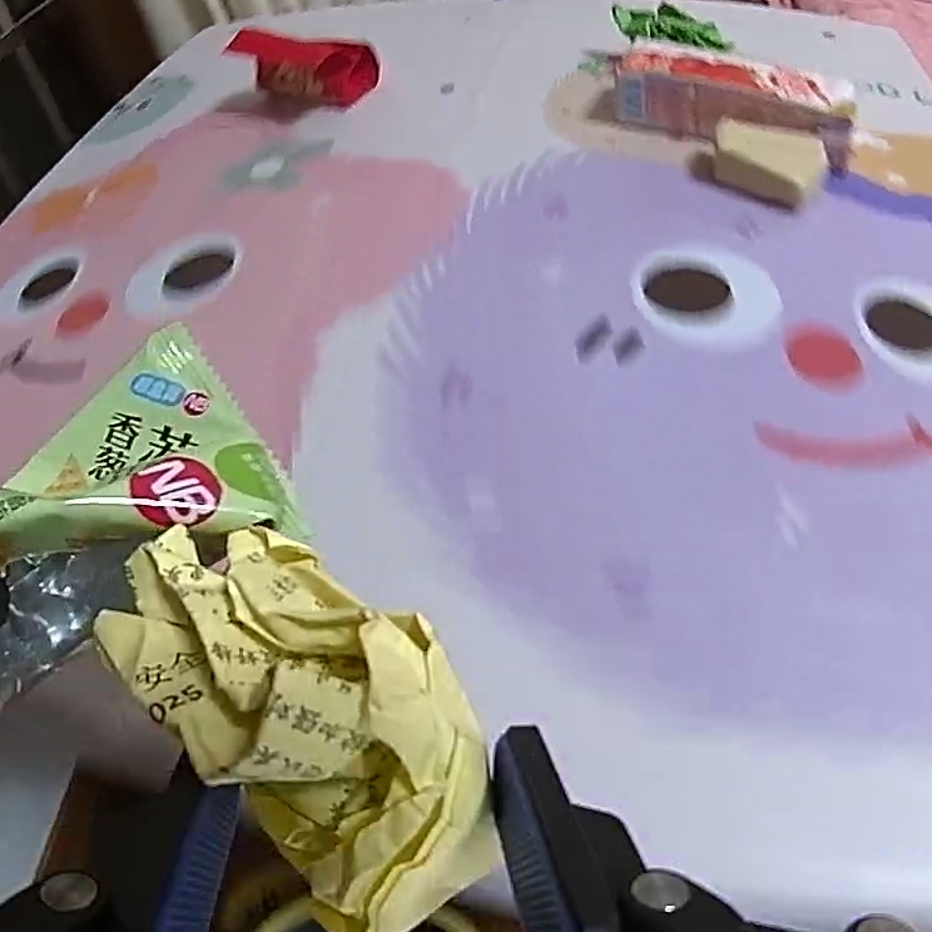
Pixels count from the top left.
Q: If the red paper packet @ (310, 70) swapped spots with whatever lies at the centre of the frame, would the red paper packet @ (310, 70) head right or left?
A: right
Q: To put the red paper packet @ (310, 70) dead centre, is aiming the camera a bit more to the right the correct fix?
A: no
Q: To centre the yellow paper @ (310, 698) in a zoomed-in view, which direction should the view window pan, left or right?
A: left
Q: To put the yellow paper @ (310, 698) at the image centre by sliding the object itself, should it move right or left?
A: right
